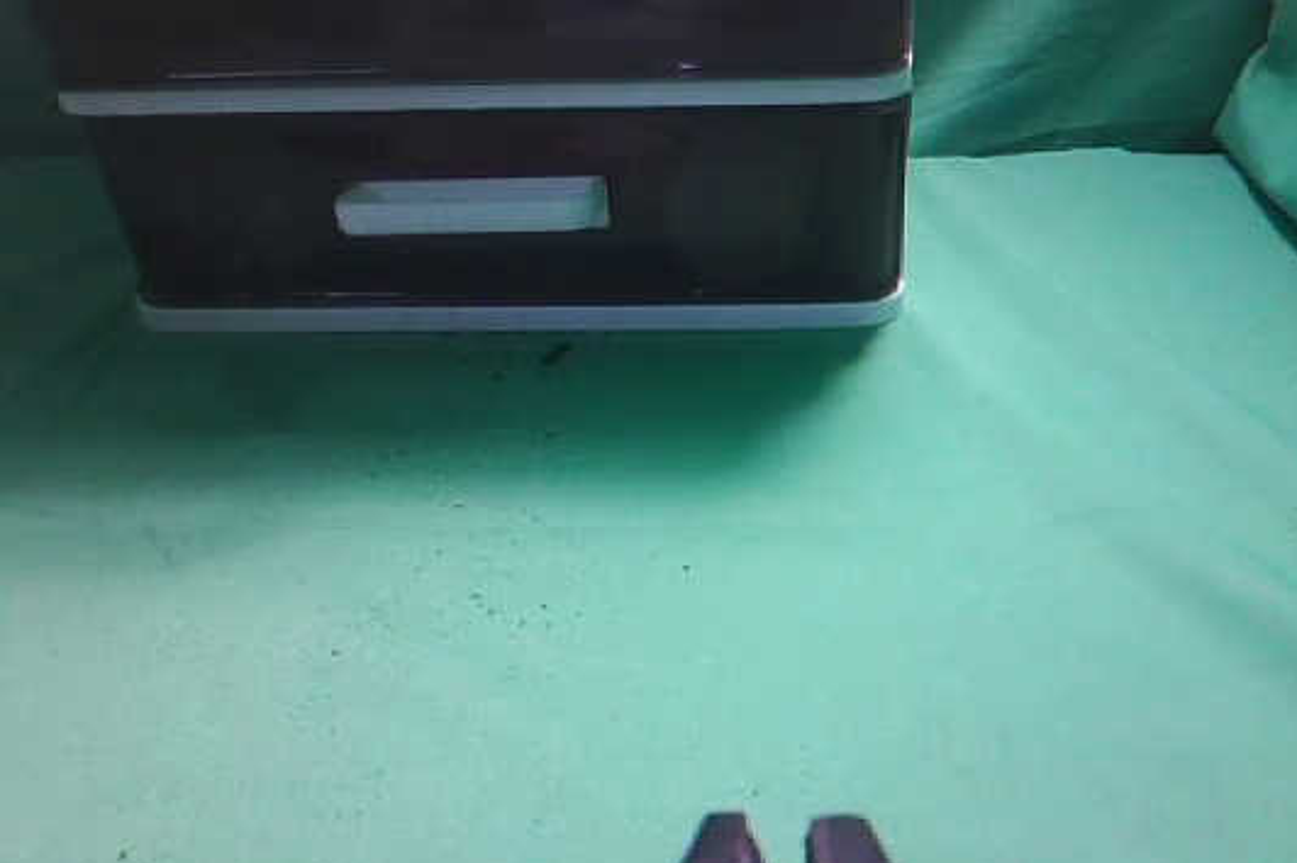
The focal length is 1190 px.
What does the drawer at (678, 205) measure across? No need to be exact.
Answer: ~0.08 m
